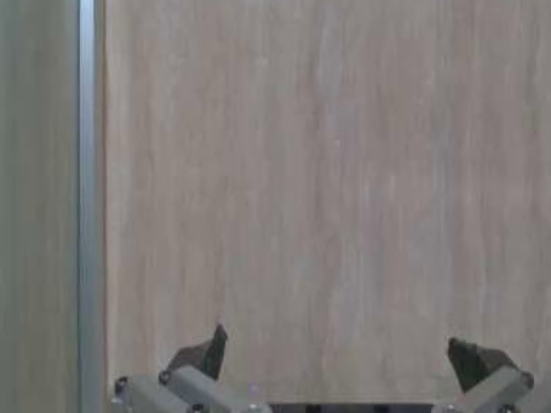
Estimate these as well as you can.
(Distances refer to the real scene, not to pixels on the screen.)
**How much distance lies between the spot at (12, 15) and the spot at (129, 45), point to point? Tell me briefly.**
Looks like 16.4 cm.

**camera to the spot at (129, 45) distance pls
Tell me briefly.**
Estimated at 79.2 cm.

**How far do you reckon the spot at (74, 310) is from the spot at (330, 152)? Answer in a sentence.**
I get 44.3 cm.

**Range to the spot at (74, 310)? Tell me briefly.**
Roughly 74.3 cm from the viewpoint.

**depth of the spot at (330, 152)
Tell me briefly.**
Close to 78.7 cm.

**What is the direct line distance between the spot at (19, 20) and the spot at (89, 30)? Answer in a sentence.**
It's about 9.5 cm.

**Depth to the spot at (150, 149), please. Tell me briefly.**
79.0 cm from the camera.

